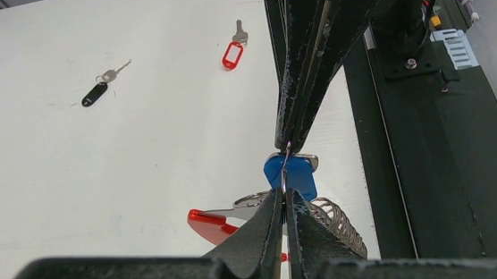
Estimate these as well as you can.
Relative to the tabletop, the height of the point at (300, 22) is 0.28 meters.
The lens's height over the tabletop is 0.37 meters.
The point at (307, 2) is 0.29 meters above the tabletop.
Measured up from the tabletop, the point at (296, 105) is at 0.26 meters.
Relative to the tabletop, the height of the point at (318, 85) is 0.26 meters.
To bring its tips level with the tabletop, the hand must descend 0.23 meters.
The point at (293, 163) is 0.23 meters above the tabletop.
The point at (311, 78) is 0.27 meters above the tabletop.
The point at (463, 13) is 0.00 meters above the tabletop.
